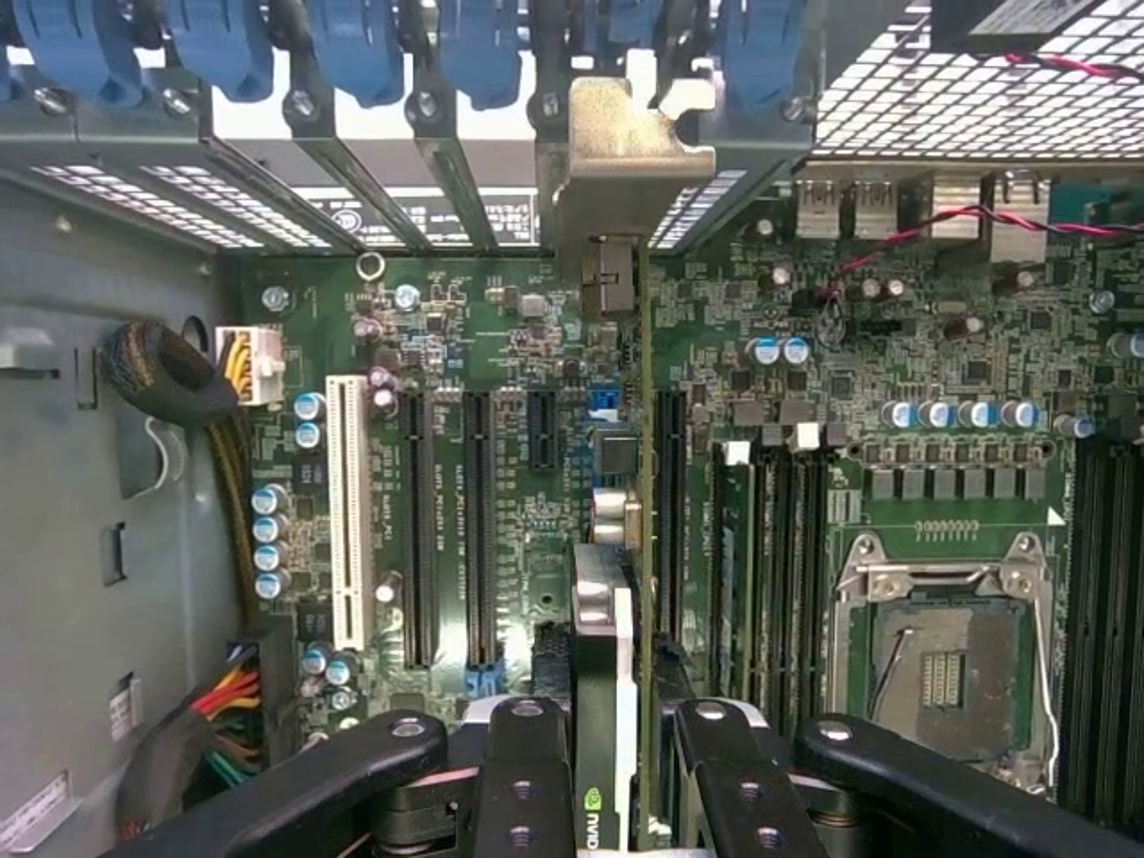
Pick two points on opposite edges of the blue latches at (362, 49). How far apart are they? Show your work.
Actual size ≈ 1.2 cm
Edges: (318, 57), (399, 44)
Apparent size = √((399 − 318)² + (57 − 44)²) = 82 px
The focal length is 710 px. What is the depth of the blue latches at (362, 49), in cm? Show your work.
Depth = focal length × actual size / apparent size = 710 × 1.2 / 82 = 10.4 cm
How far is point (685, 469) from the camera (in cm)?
22.8
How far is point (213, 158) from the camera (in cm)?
12.6
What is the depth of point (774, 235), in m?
0.224
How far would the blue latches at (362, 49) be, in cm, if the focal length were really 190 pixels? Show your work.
Depth = focal length × actual size / apparent size = 190 × 1.2 / 82 = 2.8 cm
